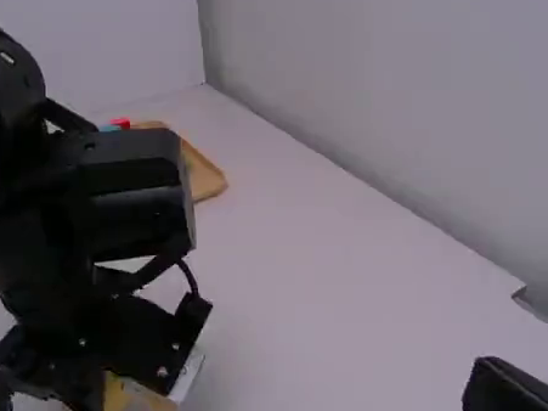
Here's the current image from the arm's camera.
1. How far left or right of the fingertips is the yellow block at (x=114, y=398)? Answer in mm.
97 mm left
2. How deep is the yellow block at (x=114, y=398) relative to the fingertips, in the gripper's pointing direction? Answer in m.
about 0.195 m
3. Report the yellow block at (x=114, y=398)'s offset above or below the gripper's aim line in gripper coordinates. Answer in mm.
215 mm down
